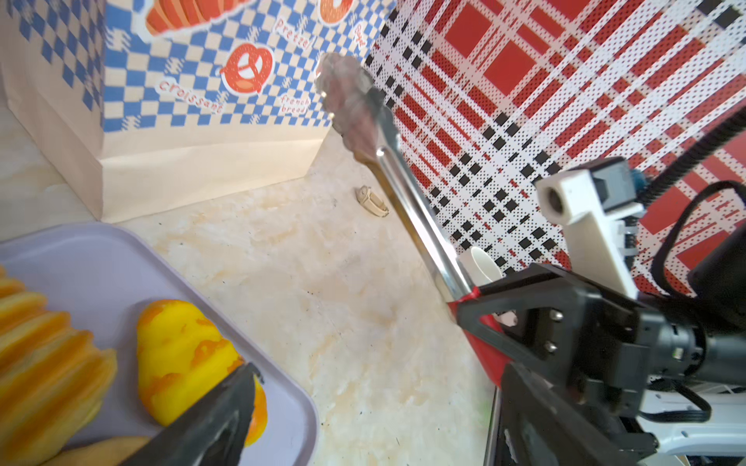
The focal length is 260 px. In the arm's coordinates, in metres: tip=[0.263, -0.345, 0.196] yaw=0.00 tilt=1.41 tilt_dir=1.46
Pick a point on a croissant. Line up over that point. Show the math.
Croissant: pixel (172, 15)
Spot straight below the gripper: below the image
Offset right in the image ≈ -0.161 m
Offset up in the image ≈ 0.168 m
Image right, in the arm's axes = (cos(yaw), sin(yaw)) = (cos(0.00), sin(0.00)) = (1.000, 0.000)
Image up, in the arm's axes = (-sin(yaw), cos(yaw)) = (0.000, 1.000)
Move = offset right × image right + offset up × image up = -0.161 × (1.000, 0.000) + 0.168 × (0.000, 1.000) = (-0.161, 0.168) m
Target = tip + move = (0.263, -0.345) + (-0.161, 0.168) = (0.102, -0.177) m
Length of the move = √((-0.161)² + 0.168²) = 0.233 m
Lined up to begin with (within 0.02 m)? 0.233 ≥ 0.02, so no
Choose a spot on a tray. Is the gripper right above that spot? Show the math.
Tray: pixel (99, 274)
Spot straight below the gripper: below the image
Offset right in the image ≈ -0.155 m
Offset up in the image ≈ 0.109 m
Image right, in the arm's axes = (cos(yaw), sin(yaw)) = (cos(0.00), sin(0.00)) = (1.000, 0.000)
Image up, in the arm's axes = (-sin(yaw), cos(yaw)) = (0.000, 1.000)
Move = offset right × image right + offset up × image up = -0.155 × (1.000, 0.000) + 0.109 × (0.000, 1.000) = (-0.155, 0.109) m
Target = tip + move = (0.263, -0.345) + (-0.155, 0.109) = (0.108, -0.236) m
Length of the move = √((-0.155)² + 0.109²) = 0.189 m
Lined up (within 0.02 m)? 0.189 ≥ 0.02, so no
